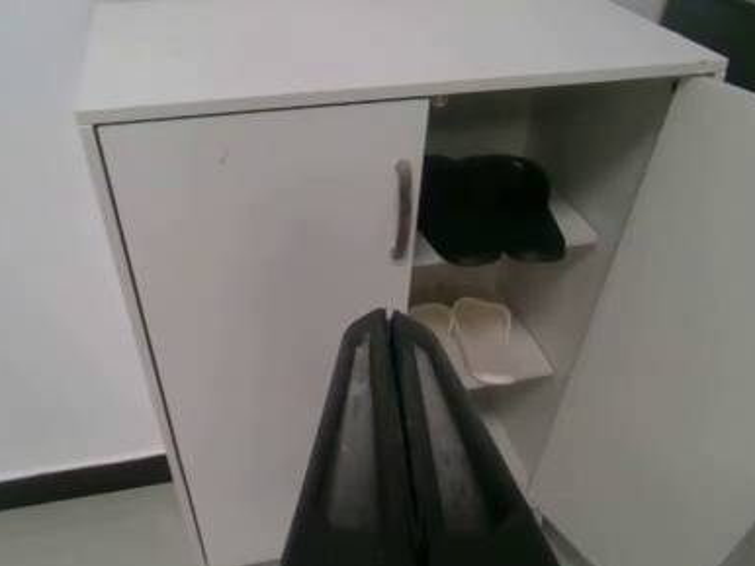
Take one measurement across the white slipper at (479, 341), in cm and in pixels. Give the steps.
Real span ~ 7.6 cm
Edge pixels: (458, 344), (506, 338)
Apparent span = sqrt((506 - 458)**2 + (344 - 338)**2) = 48 px
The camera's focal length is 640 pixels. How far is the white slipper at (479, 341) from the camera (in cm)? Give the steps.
Depth = focal length * real span / apparent span = 640 * 7.6 / 48 = 101.3 cm
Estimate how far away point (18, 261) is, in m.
0.868
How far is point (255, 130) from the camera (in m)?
0.506
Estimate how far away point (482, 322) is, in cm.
98.4
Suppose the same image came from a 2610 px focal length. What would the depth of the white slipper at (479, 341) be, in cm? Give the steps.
Depth = focal length * real span / apparent span = 2610 * 7.6 / 48 = 413.2 cm
